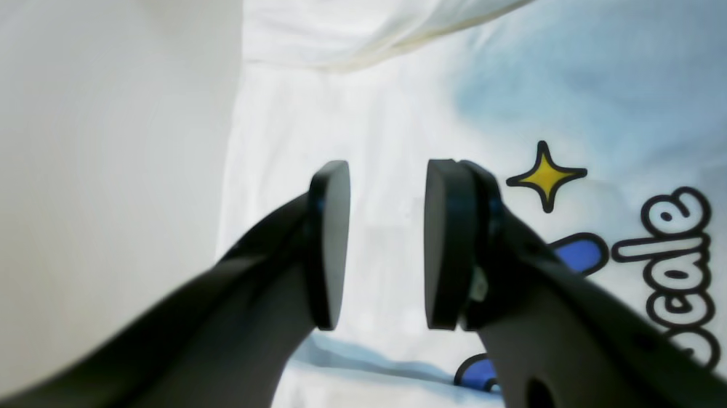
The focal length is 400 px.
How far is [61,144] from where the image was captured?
30.2 cm

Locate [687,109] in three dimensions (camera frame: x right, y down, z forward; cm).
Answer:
(13.0, -3.8, 14.5)

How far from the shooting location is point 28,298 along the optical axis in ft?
1.115

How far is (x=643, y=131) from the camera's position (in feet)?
0.501

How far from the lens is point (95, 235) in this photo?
296 mm

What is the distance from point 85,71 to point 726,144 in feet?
1.198

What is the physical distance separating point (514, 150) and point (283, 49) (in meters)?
0.125

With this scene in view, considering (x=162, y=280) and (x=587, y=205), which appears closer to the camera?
(x=587, y=205)

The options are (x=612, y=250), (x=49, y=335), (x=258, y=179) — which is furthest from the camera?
(x=49, y=335)

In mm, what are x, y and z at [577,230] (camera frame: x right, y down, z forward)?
(96, 12, 167)

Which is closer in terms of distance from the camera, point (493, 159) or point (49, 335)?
point (493, 159)

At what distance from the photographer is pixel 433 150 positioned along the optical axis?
19.0 cm

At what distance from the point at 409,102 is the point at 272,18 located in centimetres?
8.0

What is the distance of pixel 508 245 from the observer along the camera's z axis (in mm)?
81

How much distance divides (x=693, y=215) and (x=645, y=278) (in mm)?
32

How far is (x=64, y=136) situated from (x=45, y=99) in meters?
0.032

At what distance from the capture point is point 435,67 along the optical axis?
0.605 feet

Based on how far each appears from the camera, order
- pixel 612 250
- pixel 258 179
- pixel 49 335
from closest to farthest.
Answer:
pixel 612 250 → pixel 258 179 → pixel 49 335

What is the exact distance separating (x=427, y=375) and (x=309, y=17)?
18.8cm

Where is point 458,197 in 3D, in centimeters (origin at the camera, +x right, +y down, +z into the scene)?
(2.2, -0.1, 8.8)

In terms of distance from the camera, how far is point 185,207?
259mm

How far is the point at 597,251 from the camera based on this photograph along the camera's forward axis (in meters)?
0.165

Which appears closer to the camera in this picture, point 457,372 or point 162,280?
point 457,372
